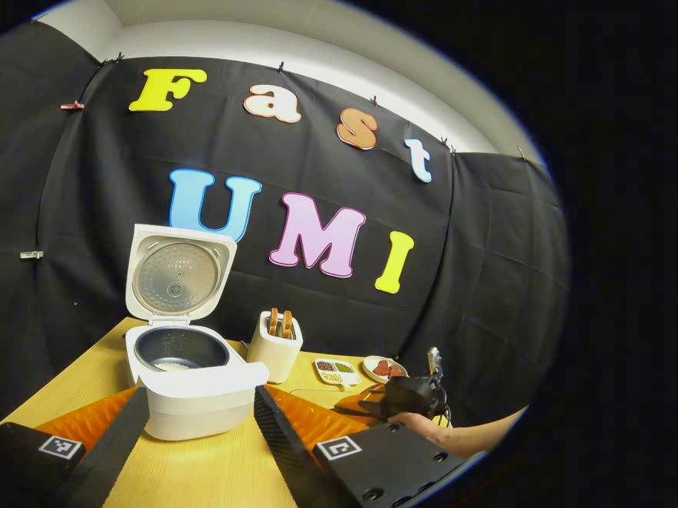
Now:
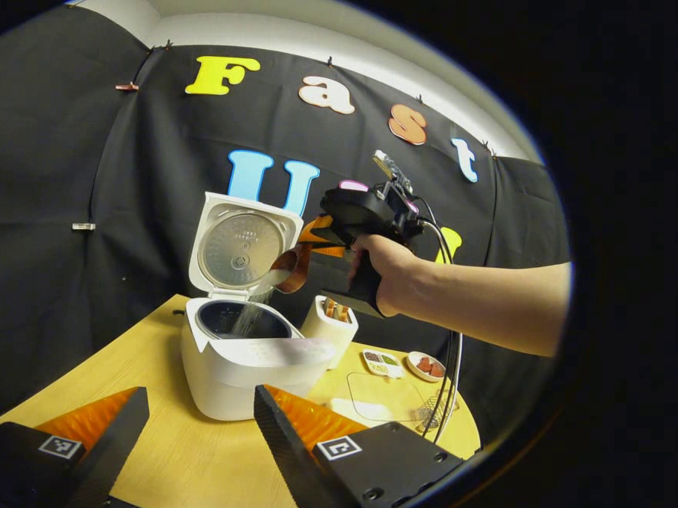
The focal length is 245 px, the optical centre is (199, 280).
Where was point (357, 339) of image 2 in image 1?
[307, 349]
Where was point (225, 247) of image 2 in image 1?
[158, 277]
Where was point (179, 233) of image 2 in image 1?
[123, 257]
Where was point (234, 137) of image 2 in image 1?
[175, 155]
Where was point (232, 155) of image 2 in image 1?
[173, 174]
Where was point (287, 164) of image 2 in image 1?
[229, 180]
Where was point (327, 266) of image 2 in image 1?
[272, 280]
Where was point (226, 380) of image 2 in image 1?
[161, 409]
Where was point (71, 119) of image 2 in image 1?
[16, 145]
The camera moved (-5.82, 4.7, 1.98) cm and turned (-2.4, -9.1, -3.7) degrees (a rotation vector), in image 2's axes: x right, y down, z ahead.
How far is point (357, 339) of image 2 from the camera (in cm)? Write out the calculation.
In image 1: (307, 349)
Lens distortion: too large to triangulate
Estimated depth ≈ 83.4 cm
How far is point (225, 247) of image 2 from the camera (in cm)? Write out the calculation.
In image 1: (158, 277)
Lens distortion: small
Corrected for the turn = (158, 277) rotated by (2.4, 9.1, 3.7) degrees = (198, 265)
Disparity in x = 198 - 225 = -27 px
Pixels from centre = 198 - 199 = -1 px
Depth = (focal length · move right - pixels from centre · move ahead) / disparity = (245 · (-5.82) - (-1) · 1.98) / (-27) = (-1425.9 - (-1.98)) / (-27) = -1423.92 / (-27) = 52.7 cm
